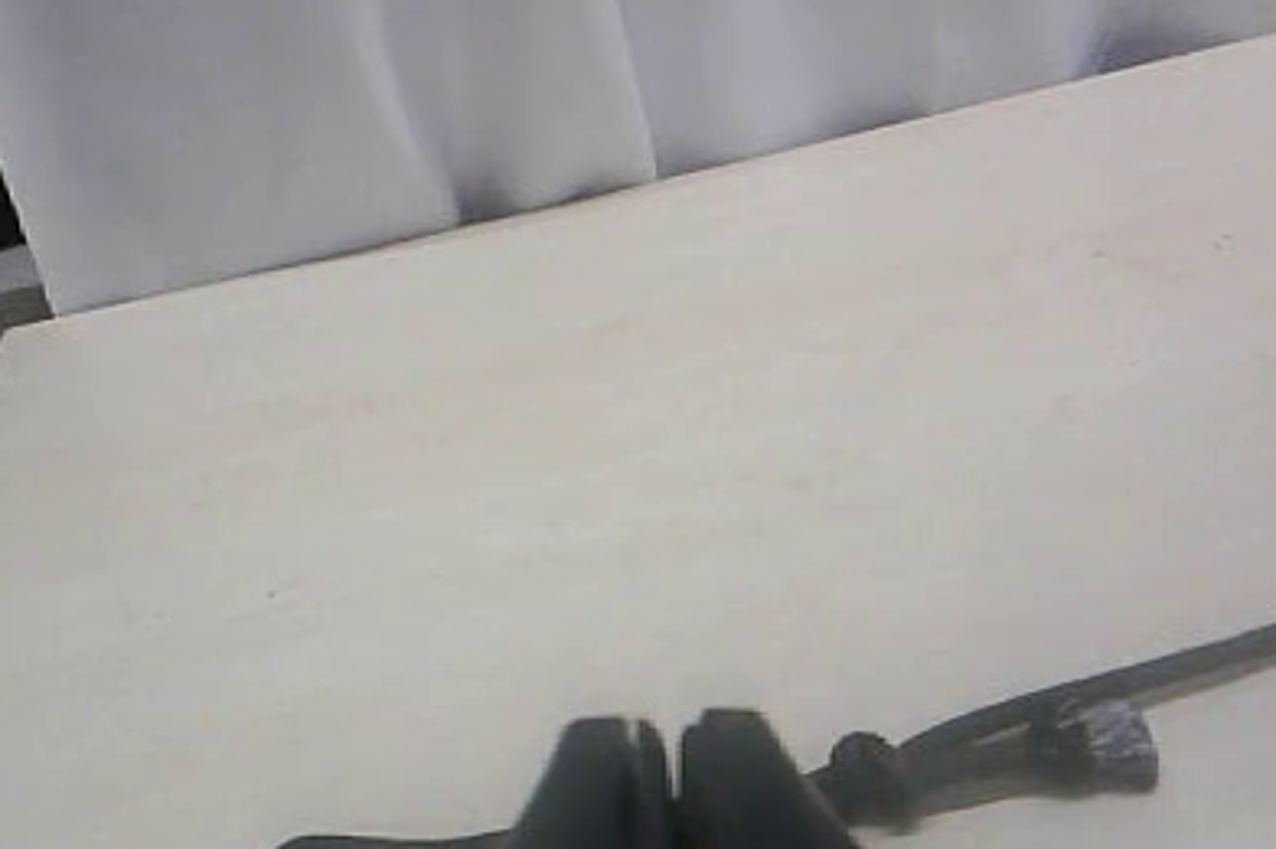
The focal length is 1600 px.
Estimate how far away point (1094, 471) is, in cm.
45.7
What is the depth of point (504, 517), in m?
0.50
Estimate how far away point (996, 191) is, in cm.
61.7
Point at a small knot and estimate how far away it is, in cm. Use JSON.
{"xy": [866, 778], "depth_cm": 37.1}
